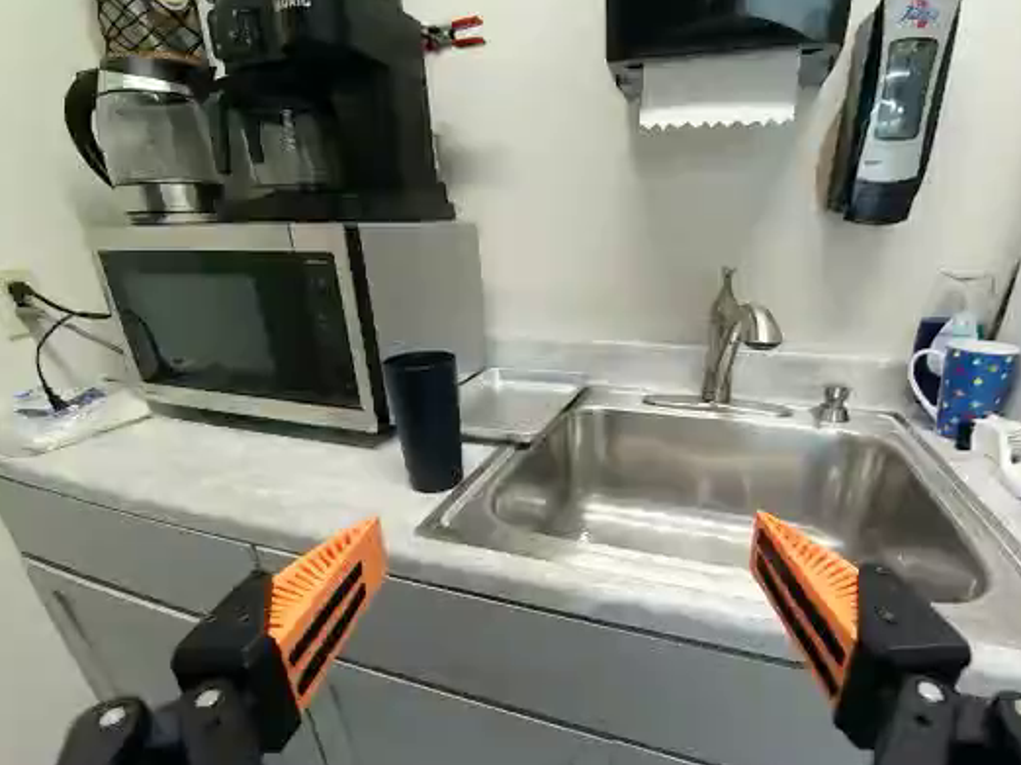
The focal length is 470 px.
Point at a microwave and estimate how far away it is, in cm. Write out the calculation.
Pixel: (247, 319)
Opposite edges: (287, 223), (288, 420)
Size in pixels = √((288 - 287)² + (420 - 223)²) = 197 px
Real size ≈ 29.7 cm
Depth = focal length × real size / size in pixels = 470 × 29.7 / 197 = 70.9 cm
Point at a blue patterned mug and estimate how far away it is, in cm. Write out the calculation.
Pixel: (978, 368)
Opposite edges: (950, 342), (991, 414)
Size in pixels = √((991 - 950)² + (414 - 342)²) = 83 px
Real size ≈ 11.9 cm
Depth = focal length × real size / size in pixels = 470 × 11.9 / 83 = 67.4 cm
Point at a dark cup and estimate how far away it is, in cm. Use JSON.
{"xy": [421, 378], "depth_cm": 53.4}
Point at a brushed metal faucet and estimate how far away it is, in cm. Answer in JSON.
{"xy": [755, 333], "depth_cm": 61.1}
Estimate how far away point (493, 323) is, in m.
1.047
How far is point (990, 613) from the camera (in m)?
0.396
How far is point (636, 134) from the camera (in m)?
0.827
